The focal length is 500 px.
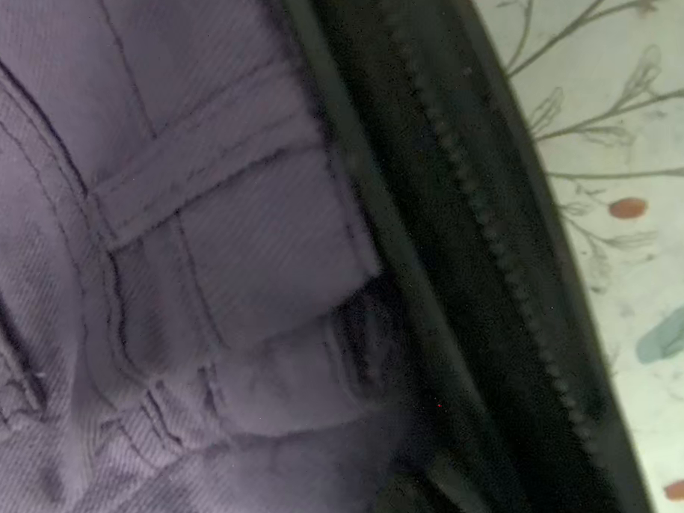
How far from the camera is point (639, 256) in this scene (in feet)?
0.570

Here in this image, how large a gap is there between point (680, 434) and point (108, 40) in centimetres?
18.5

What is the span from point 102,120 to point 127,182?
0.043 ft

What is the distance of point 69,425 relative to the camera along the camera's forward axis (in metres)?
0.107

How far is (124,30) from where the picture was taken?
0.087m

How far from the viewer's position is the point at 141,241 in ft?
0.318

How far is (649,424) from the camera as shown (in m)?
0.186

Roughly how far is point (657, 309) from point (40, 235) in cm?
16.7

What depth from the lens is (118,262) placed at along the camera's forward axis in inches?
3.90

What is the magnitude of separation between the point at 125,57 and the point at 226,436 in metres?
0.076

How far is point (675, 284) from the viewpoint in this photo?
0.175m

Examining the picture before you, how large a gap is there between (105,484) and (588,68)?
0.527ft

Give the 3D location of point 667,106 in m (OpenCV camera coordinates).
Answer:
(0.080, -0.038, 0.164)

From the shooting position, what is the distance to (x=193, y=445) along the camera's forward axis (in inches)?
4.26

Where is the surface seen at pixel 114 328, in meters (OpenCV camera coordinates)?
(-0.048, 0.015, 0.101)

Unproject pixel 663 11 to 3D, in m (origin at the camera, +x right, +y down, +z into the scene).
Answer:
(0.078, -0.060, 0.158)

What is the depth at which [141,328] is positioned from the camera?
10.1 centimetres
